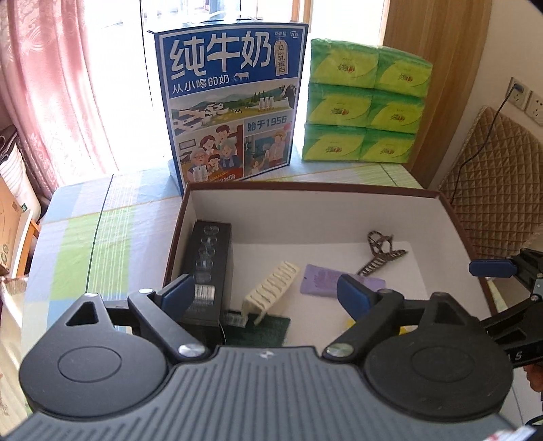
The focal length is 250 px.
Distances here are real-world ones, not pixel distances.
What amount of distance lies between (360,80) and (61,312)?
59.4 centimetres

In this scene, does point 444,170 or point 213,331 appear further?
point 444,170

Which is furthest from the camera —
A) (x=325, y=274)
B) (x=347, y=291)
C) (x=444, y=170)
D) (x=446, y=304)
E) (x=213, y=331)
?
(x=444, y=170)

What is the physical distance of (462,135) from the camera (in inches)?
26.13

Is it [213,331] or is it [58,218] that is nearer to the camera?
[213,331]

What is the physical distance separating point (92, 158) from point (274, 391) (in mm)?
1454

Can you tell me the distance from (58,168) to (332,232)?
4.889 ft

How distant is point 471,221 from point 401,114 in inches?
22.48

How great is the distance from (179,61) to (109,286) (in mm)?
305

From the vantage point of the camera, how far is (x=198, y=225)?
0.272m

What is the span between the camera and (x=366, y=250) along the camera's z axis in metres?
0.344

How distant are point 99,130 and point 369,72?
1220 millimetres

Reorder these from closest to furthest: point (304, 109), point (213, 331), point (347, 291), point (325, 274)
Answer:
point (347, 291)
point (213, 331)
point (325, 274)
point (304, 109)

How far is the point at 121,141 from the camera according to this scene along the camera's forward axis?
1.229 m

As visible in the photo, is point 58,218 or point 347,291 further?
point 58,218

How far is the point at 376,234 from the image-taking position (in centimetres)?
33.5

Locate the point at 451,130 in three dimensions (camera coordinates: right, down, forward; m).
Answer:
(0.658, -0.308, 0.682)

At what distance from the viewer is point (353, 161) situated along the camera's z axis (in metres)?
0.495

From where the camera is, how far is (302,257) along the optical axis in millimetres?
336

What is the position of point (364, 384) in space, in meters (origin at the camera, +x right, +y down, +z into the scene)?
(0.023, 0.039, 0.047)

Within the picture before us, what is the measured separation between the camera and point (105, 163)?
1144 millimetres

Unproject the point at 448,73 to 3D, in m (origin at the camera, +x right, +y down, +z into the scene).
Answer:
(0.531, -0.419, 0.502)

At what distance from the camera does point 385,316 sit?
0.075 metres
